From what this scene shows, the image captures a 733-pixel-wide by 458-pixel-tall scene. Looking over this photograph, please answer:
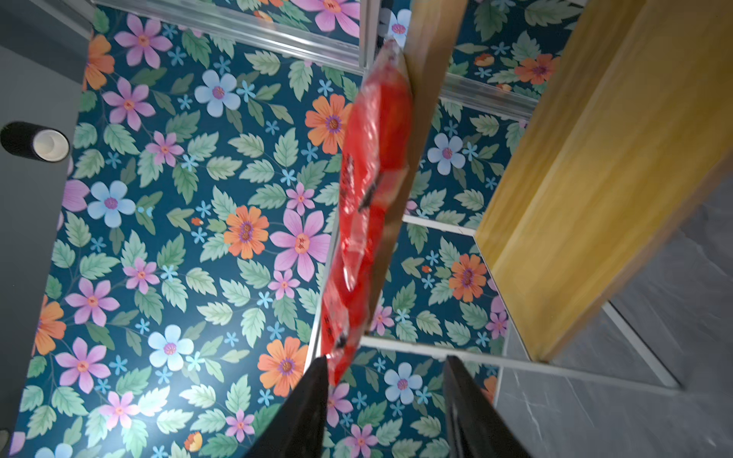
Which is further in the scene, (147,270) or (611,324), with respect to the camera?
(147,270)

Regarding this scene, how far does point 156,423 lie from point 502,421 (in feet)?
2.501

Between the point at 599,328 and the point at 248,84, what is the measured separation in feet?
2.402

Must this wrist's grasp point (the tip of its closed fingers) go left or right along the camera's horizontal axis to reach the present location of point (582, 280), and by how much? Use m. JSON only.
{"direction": "right", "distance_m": 0.164}

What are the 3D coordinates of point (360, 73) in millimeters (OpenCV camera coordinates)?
(-49, -299, 552)

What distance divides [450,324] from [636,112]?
0.512 meters

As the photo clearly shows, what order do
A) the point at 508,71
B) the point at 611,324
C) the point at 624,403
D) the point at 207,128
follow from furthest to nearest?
the point at 207,128, the point at 508,71, the point at 611,324, the point at 624,403

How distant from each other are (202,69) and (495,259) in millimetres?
651

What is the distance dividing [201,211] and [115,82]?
11.33 inches

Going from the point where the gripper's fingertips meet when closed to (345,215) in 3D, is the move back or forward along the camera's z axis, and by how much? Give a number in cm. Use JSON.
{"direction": "forward", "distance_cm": 3.4}

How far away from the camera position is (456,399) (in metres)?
0.075

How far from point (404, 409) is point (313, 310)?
302mm

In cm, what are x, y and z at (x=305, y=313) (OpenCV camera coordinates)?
(-17.1, 19.1, 56.2)

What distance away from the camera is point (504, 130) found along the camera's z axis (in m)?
0.606

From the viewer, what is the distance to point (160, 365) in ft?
1.740

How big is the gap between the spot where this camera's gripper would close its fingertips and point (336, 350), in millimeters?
83

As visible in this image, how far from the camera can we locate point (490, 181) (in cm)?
60.5

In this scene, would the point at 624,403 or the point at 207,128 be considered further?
the point at 207,128

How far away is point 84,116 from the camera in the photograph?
51.0 cm

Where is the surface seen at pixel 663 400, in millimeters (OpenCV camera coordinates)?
(293, 178, 268)

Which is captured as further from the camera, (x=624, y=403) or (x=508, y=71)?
(x=508, y=71)

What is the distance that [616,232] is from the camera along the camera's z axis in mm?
191

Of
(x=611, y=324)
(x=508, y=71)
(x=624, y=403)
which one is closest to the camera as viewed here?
(x=624, y=403)

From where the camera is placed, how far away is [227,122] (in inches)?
21.11

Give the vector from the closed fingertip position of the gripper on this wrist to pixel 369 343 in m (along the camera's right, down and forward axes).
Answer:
(-0.011, 0.045, 0.119)

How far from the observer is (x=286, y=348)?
0.558 meters

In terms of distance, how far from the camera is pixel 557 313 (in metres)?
0.228
